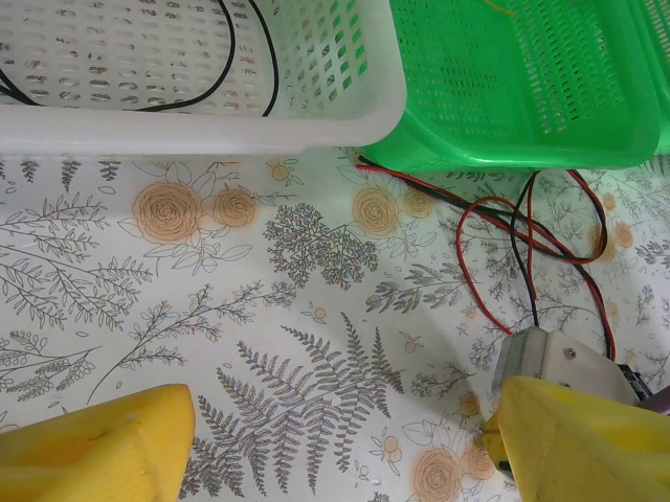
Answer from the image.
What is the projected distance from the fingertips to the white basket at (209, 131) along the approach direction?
I'd say 0.098 m.

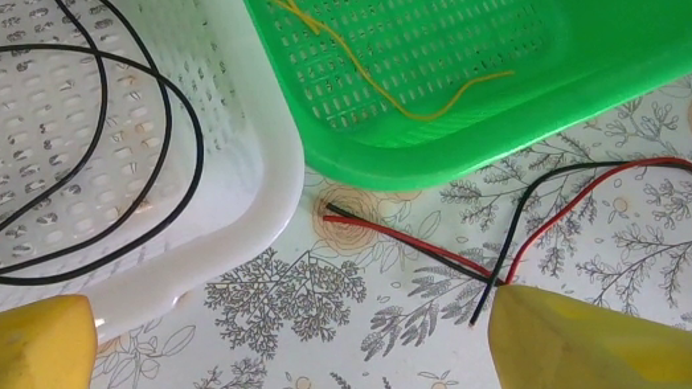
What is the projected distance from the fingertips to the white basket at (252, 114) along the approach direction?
I'd say 0.108 m.

